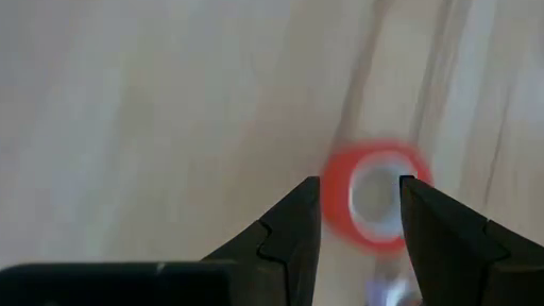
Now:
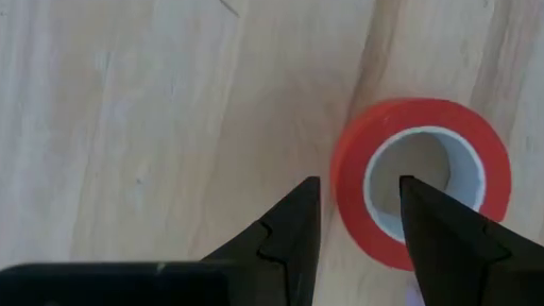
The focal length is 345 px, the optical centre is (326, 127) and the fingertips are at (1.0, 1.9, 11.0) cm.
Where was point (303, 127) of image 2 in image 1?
[301, 160]
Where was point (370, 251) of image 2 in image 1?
[352, 245]
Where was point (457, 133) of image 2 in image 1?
[403, 162]
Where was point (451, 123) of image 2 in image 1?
[399, 157]
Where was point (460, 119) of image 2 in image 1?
[405, 154]
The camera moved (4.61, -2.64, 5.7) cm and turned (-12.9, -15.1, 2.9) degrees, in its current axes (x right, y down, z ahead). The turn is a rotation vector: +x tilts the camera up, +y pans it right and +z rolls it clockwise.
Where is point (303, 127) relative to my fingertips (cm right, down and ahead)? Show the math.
Same point in image 1: (301, 160)
Lens distortion: small
With the camera's turn undone = (301, 160) rotated by (12.9, 15.1, -2.9) degrees = (393, 80)
Shift in x = 393 − 303 = 90 px
Pixels from centre = 393 − 326 = 67 px
Depth = (focal length × move right − pixels from centre × move ahead) ÷ shift = (345 × 4.61 − 67 × 5.7) ÷ 90 = (1590.45 − 381.9) ÷ 90 = 1208.55 ÷ 90 = 13.4 cm
Right of the camera = (x − centre x) × depth ÷ focal length = (303 − 326) × 13.4 ÷ 345 = -0.9 cm
Down from the camera = (y − centre y) × depth ÷ focal length = (127 − 127) × 13.4 ÷ 345 = 0.0 cm
From the fingertips = (right, down, depth) − fingertips = (-0.9, 0.0, 13.4) − (1.0, 1.9, 11.0) = (-1.9, -1.9, 2.4) cm
Would the fingertips close on that exact spot? no
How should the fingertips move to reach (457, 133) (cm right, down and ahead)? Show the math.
Same point in image 1: (403, 162)
Lens distortion: small
With the camera's turn undone = (403, 162) rotated by (12.9, 15.1, -2.9) degrees = (508, 76)
Shift in y = 76 − 133 = -57 px
Pixels from centre = 76 − 127 = -51 px
Depth = (focal length × move down − pixels from centre × move ahead) ÷ shift = (345 × (-2.64) − (-51) × 5.7) ÷ (-57) = (-910.8 − (-290.7)) ÷ (-57) = -620.1 ÷ (-57) = 10.9 cm
Right of the camera = (x − centre x) × depth ÷ focal length = (457 − 326) × 10.9 ÷ 345 = 4.1 cm
Down from the camera = (y − centre y) × depth ÷ focal length = (133 − 127) × 10.9 ÷ 345 = 0.2 cm
From the fingertips = (right, down, depth) − fingertips = (4.1, 0.2, 10.9) − (1.0, 1.9, 11.0) = (3.1, -1.7, -0.1) cm
Would the fingertips close on that exact spot? maybe
